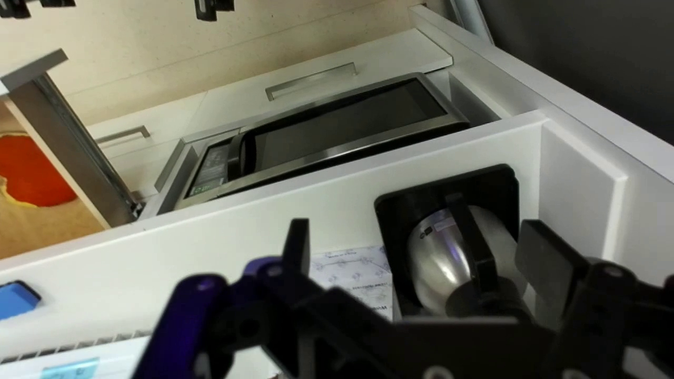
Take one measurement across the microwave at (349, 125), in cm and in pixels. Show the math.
Physical size ≈ 54.0 cm
Edges: (192, 169), (446, 98)
Apparent size = sqrt((446 - 192)^2 + (169 - 98)^2) = 264 px
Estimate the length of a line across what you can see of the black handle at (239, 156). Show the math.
Physical size ≈ 5.5 cm
Edges: (227, 156), (256, 156)
Apparent size = 256 - 227 = 29 px
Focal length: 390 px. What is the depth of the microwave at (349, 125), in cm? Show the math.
Distance = focal length * physical size / apparent size = 390 * 54.0 / 264 = 79.8 cm
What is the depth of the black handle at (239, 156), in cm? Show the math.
Distance = focal length * physical size / apparent size = 390 * 5.5 / 29 = 74.0 cm
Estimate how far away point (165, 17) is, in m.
1.249
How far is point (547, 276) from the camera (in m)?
0.137
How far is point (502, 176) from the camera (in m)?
0.581
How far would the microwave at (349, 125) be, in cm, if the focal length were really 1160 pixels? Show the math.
Distance = focal length * physical size / apparent size = 1160 * 54.0 / 264 = 237.3 cm
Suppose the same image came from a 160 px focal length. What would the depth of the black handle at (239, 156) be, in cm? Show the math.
Distance = focal length * physical size / apparent size = 160 * 5.5 / 29 = 30.3 cm
